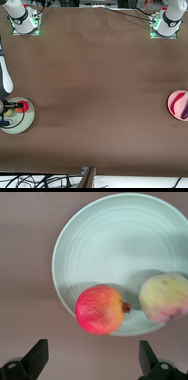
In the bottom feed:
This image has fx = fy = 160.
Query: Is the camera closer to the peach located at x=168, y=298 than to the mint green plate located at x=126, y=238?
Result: Yes
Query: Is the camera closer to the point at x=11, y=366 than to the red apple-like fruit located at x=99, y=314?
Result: Yes
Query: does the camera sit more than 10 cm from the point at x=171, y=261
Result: Yes
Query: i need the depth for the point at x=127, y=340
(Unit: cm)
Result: 31.0 cm
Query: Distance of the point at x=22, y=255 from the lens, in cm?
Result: 26.8 cm
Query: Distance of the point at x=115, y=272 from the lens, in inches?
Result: 10.1 in
